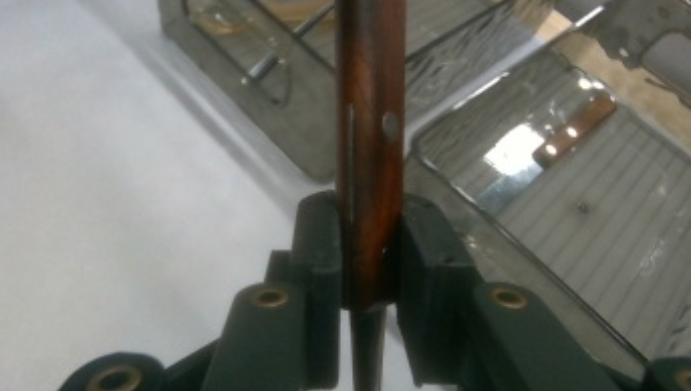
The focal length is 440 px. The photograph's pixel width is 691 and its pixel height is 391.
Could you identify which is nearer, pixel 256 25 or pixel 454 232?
pixel 454 232

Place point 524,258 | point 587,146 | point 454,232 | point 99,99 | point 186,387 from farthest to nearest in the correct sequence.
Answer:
point 587,146
point 99,99
point 524,258
point 454,232
point 186,387

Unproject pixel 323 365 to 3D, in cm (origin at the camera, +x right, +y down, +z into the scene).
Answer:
(-0.4, 2.9, 7.4)

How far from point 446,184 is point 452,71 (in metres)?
0.121

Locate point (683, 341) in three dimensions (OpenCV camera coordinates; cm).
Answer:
(17.2, 7.4, 22.8)

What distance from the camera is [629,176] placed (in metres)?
0.306

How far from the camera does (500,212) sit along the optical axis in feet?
0.853

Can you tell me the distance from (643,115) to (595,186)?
0.099 m

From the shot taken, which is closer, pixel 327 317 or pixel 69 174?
pixel 327 317

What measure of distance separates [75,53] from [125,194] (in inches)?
3.98

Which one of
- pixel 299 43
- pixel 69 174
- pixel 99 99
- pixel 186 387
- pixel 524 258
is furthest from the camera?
pixel 99 99

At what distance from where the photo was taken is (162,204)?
0.209 m

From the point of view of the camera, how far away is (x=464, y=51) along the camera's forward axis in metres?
0.247

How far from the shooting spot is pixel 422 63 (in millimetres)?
208

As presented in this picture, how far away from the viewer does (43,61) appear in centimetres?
23.5

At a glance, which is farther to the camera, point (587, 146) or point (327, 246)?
point (587, 146)

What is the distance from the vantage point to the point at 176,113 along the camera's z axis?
9.41 inches

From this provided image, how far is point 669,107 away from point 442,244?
341mm

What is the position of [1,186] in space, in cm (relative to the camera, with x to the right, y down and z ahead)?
(-15.9, -0.4, 19.3)

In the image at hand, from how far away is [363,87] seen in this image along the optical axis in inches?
3.23

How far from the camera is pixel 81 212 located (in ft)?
0.646

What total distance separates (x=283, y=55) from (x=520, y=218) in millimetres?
166

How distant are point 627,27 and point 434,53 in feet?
0.664
